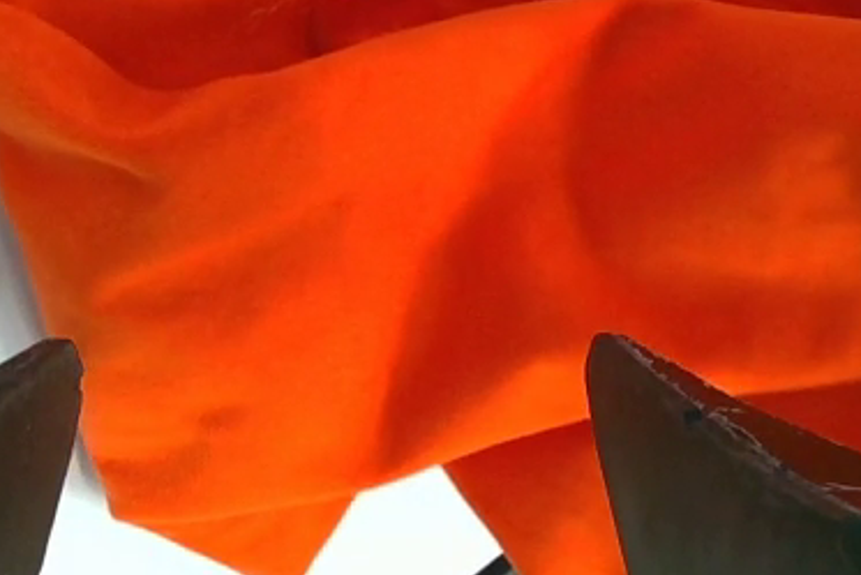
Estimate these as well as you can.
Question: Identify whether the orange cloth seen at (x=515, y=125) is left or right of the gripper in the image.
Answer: right

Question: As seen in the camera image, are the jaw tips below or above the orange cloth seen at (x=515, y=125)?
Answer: Below.

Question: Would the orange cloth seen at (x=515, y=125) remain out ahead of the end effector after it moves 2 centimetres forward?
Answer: Yep.

